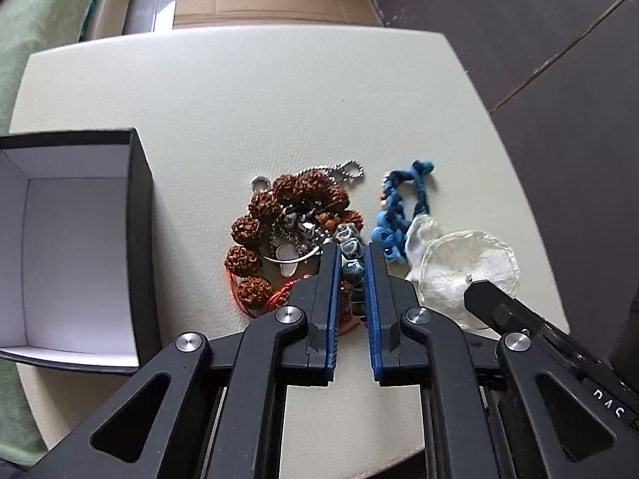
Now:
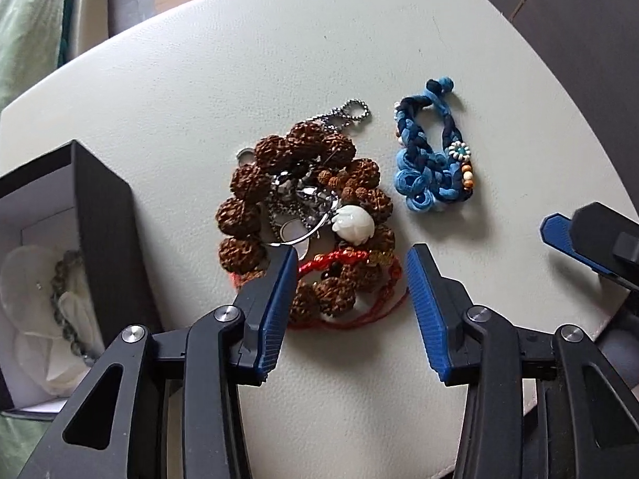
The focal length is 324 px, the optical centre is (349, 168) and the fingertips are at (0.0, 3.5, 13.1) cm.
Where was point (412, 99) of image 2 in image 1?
[398, 173]
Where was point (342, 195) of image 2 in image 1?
[333, 235]
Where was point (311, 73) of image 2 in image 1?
[325, 128]
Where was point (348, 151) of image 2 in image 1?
[344, 202]
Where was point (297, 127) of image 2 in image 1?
[312, 175]
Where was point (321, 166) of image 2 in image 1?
[323, 209]
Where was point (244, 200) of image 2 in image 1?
[259, 220]
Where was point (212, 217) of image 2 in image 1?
[221, 224]
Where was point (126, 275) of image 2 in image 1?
[143, 252]
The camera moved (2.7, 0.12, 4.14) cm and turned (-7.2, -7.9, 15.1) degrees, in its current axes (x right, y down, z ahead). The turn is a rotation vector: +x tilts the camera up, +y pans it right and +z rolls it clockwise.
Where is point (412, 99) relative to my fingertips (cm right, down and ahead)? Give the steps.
In image 1: (398, 173)
Lens distortion: small
With the camera's turn undone = (398, 173) rotated by (7.2, 7.9, -15.1) degrees = (439, 113)
Parallax in x = 439 - 412 = 27 px
Pixels from centre = 439 - 349 = 90 px
Depth = (focal length · move right - pixels from centre · move ahead) / parallax = (324 · 2.7 - 90 · 4.14) / 27 = (874.8 - 372.6) / 27 = 502.2 / 27 = 18.6 cm
Right of the camera ≈ 3.7 cm
Down from the camera ≈ -4.1 cm
Offset = (right, down, depth) - fingertips = (3.7, -4.1, 18.6) - (0.0, 3.5, 13.1) = (3.7, -7.6, 5.5) cm
Would closing now pinch that exact spot? no
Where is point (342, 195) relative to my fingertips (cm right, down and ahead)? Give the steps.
In image 1: (333, 235)
Lens distortion: small
With the camera's turn undone = (333, 235) rotated by (7.2, 7.9, -15.1) degrees = (390, 190)
Parallax in x = 390 - 342 = 48 px
Pixels from centre = 390 - 349 = 41 px
Depth = (focal length · move right - pixels from centre · move ahead) / parallax = (324 · 2.7 - 41 · 4.14) / 48 = (874.8 - 169.74) / 48 = 705.06 / 48 = 14.7 cm
Right of the camera = (x - centre x) · depth / focal length = (342 - 349) · 14.7 / 324 = -0.3 cm
Down from the camera = (y - centre y) · depth / focal length = (195 - 168) · 14.7 / 324 = 1.2 cm
Offset = (right, down, depth) - fingertips = (-0.3, 1.2, 14.7) - (0.0, 3.5, 13.1) = (-0.3, -2.3, 1.6) cm
Would closing now pinch that exact spot? no
